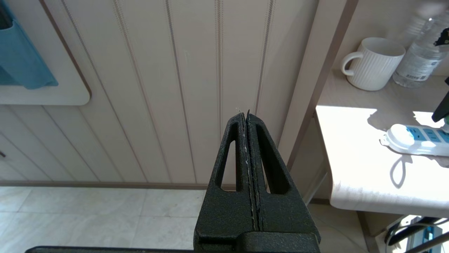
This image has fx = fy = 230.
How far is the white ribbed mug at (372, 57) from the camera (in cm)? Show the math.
Real span ≈ 12.6 cm
Opposite edges: (355, 86), (385, 38)
Span in pixels = √((385 - 355)² + (86 - 38)²) = 57 px
Distance from the camera = focal length · real span / span in pixels = 230 · 12.6 / 57 = 50.8 cm
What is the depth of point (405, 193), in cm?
36.9
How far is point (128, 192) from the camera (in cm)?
111.6
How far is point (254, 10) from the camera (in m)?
0.534
